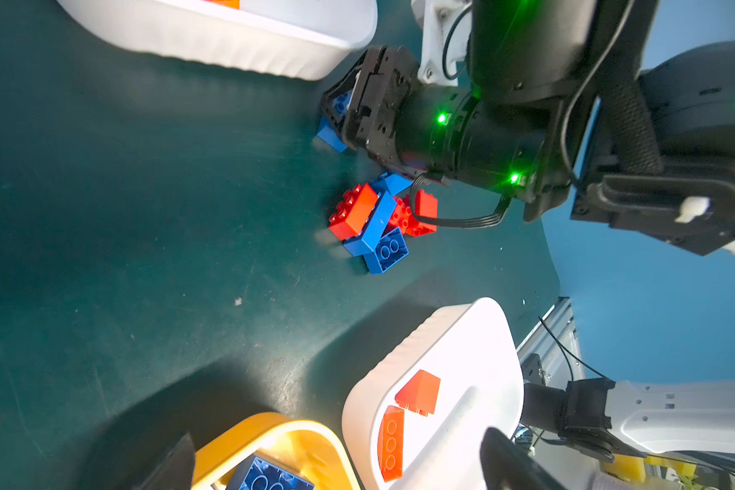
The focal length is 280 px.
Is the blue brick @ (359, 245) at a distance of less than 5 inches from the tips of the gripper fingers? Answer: no
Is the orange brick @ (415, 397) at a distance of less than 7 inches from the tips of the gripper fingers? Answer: no
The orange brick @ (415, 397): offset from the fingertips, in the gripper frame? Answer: 3.5 inches right; 6.2 inches down; 6.1 inches forward
